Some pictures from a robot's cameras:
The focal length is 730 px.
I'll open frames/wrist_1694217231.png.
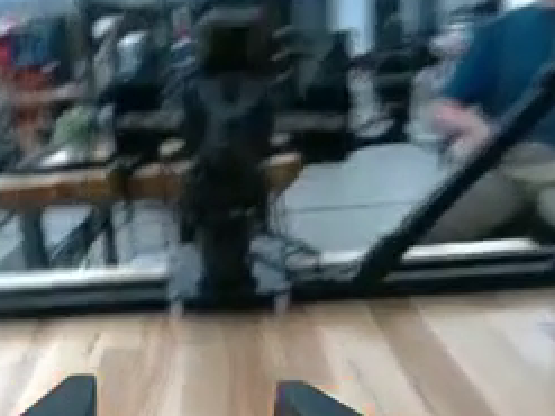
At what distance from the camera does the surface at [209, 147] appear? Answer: 575 millimetres
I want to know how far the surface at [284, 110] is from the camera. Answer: 612 millimetres
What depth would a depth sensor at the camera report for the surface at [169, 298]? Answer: 776 millimetres
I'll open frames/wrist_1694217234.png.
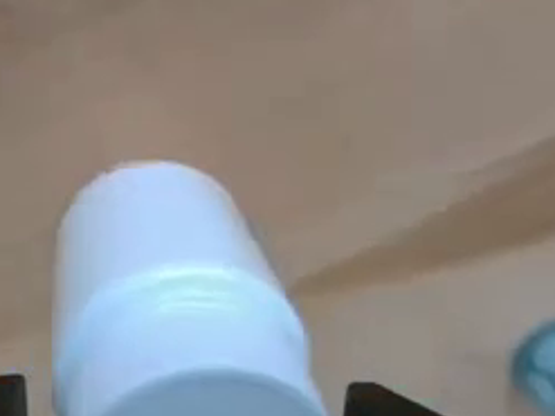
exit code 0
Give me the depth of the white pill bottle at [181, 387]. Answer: 91 millimetres
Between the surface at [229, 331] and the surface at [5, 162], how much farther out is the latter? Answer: 47 millimetres
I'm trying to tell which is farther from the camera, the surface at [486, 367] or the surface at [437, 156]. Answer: the surface at [486, 367]
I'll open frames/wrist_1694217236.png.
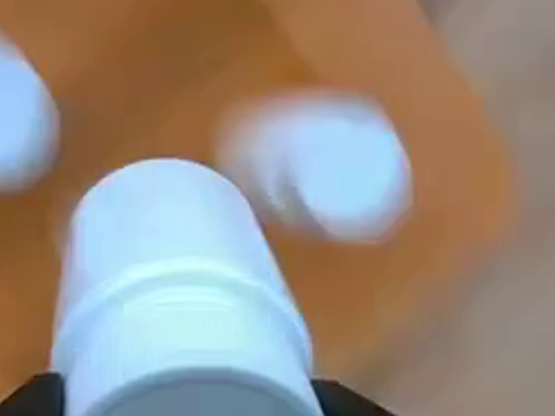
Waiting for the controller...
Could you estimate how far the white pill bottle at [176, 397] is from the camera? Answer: 86 millimetres
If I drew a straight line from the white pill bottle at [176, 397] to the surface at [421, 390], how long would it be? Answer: 272 millimetres
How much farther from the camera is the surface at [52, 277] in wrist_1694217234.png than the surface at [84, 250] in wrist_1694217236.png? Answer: 34 millimetres
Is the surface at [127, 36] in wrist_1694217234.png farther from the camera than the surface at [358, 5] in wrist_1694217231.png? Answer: no
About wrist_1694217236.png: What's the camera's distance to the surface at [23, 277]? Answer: 267 millimetres
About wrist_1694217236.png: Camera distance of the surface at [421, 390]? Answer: 340 millimetres
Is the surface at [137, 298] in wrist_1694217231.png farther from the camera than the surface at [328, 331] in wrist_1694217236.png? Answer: yes
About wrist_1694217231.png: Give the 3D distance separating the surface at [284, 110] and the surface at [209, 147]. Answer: 74 millimetres
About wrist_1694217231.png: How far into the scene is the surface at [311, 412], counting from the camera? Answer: 92 millimetres
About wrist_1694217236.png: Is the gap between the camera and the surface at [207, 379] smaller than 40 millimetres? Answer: no
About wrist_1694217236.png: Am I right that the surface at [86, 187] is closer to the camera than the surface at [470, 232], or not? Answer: yes
